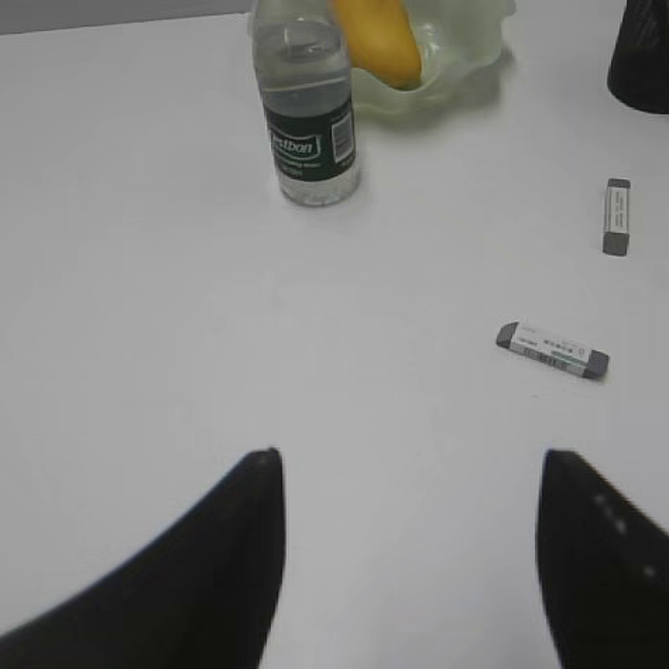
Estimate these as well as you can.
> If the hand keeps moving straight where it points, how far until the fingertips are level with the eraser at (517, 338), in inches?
11.0
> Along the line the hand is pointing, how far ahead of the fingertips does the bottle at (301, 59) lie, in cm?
33.9
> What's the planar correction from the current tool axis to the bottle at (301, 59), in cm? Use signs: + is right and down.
[-6.0, -6.8]
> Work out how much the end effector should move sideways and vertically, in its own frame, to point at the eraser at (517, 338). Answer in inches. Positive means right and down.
[+2.7, +3.3]
